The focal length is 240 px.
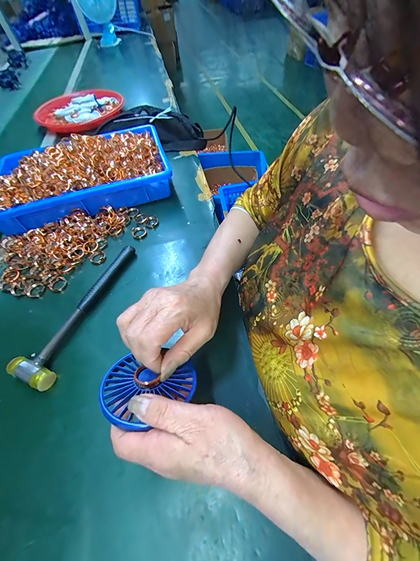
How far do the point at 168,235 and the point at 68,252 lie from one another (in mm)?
177

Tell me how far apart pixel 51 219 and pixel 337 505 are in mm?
574

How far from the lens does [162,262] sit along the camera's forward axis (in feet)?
1.35

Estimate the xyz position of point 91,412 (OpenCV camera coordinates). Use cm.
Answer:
(-14.3, 15.9, 28.7)

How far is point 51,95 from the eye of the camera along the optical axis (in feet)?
4.02

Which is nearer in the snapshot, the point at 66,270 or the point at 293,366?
the point at 293,366

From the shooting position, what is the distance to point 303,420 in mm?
199

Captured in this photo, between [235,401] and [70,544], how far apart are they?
20.4cm

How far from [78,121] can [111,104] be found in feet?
0.52

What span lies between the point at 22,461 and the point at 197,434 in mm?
239

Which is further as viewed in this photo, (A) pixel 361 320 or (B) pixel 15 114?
(B) pixel 15 114

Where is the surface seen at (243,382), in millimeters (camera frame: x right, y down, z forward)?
(41, 125, 292)

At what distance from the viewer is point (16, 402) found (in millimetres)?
301

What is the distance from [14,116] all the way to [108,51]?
0.91m

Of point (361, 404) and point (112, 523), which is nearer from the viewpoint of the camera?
point (361, 404)

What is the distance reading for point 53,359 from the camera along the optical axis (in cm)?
31.7

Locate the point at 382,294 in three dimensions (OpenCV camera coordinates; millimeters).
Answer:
(110, 9, 152)

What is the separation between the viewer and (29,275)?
1.303 feet

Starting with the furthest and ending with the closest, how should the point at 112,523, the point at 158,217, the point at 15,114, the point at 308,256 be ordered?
the point at 15,114, the point at 158,217, the point at 112,523, the point at 308,256

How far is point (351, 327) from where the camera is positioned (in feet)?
0.54

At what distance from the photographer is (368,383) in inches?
6.21

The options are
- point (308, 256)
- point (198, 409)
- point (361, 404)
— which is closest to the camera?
point (361, 404)

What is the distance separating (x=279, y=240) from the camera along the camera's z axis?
0.25m
